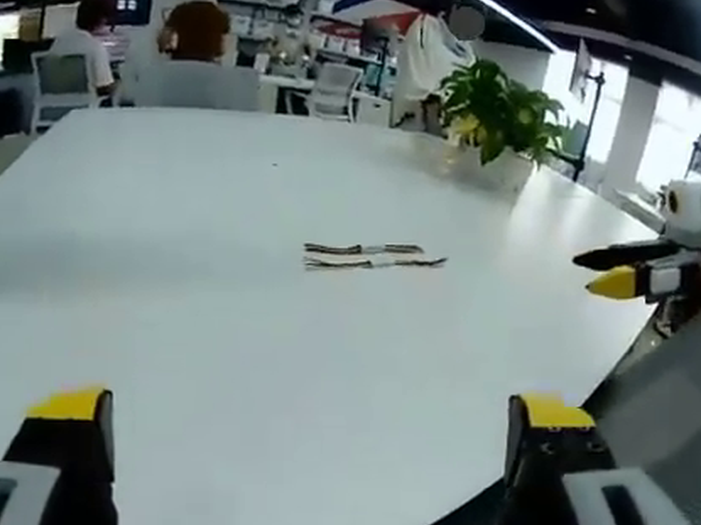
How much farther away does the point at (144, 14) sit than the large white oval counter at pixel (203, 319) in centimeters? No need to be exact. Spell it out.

one hundred ninety-two centimetres

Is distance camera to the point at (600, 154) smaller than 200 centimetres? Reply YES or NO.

NO

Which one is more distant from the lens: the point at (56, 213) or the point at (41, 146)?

the point at (41, 146)

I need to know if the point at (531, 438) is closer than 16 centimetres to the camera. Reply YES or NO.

YES

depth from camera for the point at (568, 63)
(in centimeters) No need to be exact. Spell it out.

four hundred sixty-two centimetres

